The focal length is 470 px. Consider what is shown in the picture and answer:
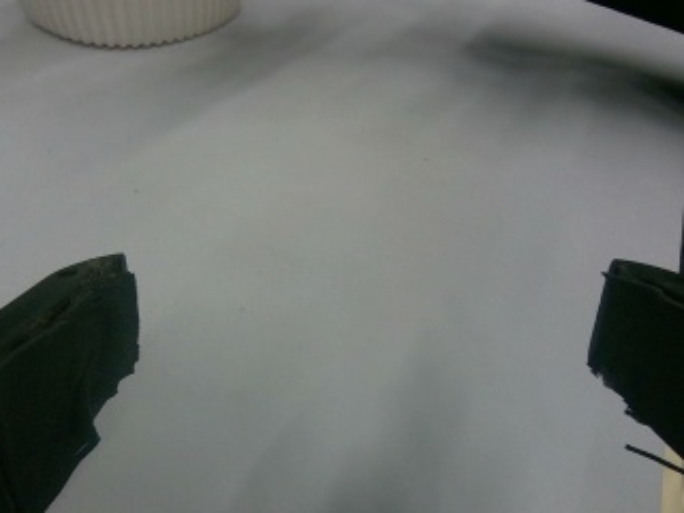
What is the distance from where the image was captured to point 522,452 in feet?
0.503

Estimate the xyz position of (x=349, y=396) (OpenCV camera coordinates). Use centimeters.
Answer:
(0.2, 4.7, 15.6)

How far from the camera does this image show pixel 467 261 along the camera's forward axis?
0.207 m

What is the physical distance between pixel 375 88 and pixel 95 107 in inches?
6.45

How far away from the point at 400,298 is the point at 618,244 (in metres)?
0.122

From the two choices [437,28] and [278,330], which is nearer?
[278,330]

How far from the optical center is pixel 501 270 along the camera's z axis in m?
0.206

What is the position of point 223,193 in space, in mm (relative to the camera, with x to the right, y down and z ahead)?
(-55, -29, 210)

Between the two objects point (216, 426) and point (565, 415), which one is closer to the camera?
point (216, 426)

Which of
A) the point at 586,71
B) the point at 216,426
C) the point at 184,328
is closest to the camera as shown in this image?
the point at 216,426

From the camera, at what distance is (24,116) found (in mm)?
224

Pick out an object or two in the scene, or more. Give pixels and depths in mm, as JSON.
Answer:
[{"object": "ribbed white cup", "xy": [133, 20], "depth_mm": 267}]

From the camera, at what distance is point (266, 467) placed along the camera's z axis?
0.447 ft

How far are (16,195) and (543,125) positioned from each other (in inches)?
11.50

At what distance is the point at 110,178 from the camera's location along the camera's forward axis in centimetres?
20.5

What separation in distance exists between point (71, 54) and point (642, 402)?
0.320 m

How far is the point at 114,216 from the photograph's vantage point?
19.0 cm

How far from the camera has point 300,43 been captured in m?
0.321
